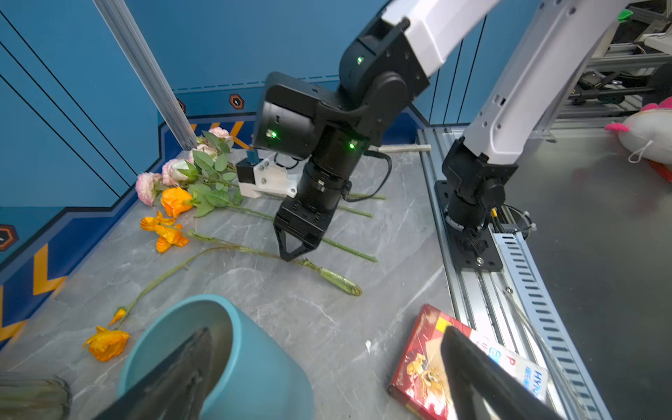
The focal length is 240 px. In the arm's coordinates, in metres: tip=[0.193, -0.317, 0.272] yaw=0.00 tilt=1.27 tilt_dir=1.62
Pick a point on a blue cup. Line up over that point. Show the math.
Blue cup: pixel (254, 363)
Going straight down, the gripper lands: below the image
Gap right in the image ~ -0.055 m
Gap up in the image ~ 0.011 m
Image right, in the arm's axes = (cos(yaw), sin(yaw)) = (cos(0.00), sin(0.00)) = (1.000, 0.000)
Image up, in the arm's axes = (-sin(yaw), cos(yaw)) = (0.000, 1.000)
Move = gap right * image right + gap up * image up = -0.055 * (1.000, 0.000) + 0.011 * (0.000, 1.000) = (-0.055, 0.011) m
New position = tip + move = (0.193, -0.317) + (-0.055, 0.011) = (0.138, -0.306) m
Length of the move = sqrt((-0.055)**2 + 0.011**2) = 0.056 m
Lined up already (within 0.02 m)? 0.056 >= 0.02, so no
